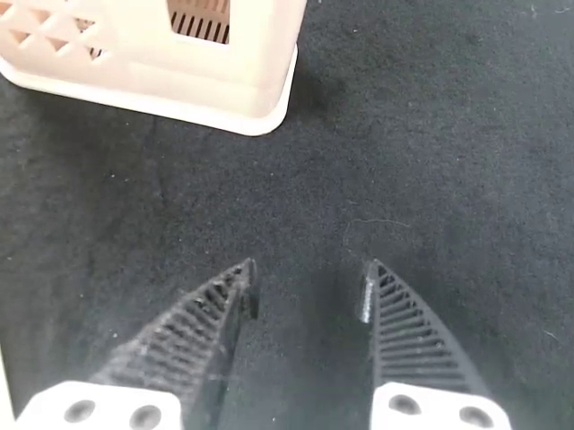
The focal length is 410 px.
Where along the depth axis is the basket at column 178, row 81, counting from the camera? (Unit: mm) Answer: 178
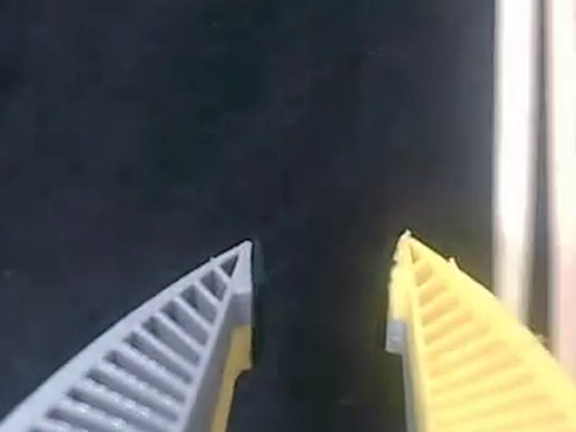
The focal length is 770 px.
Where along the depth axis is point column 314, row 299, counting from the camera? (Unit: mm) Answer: 156
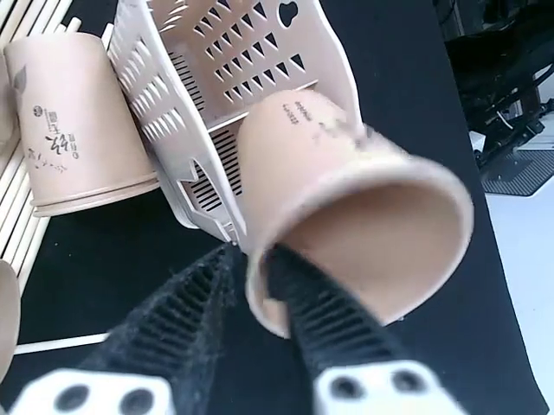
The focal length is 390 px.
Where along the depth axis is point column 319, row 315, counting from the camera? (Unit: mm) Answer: 99
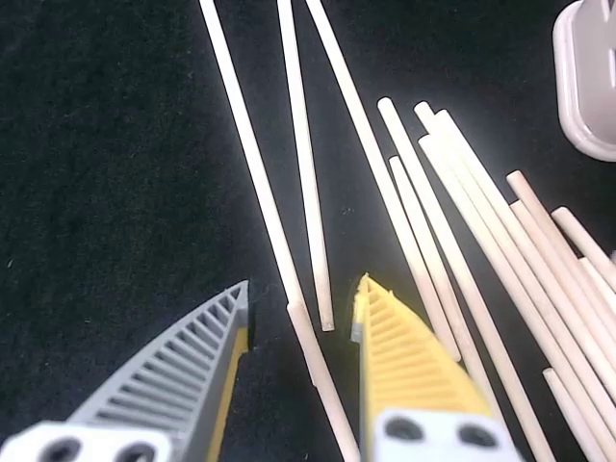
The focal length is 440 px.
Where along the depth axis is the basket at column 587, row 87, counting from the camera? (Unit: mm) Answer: 165
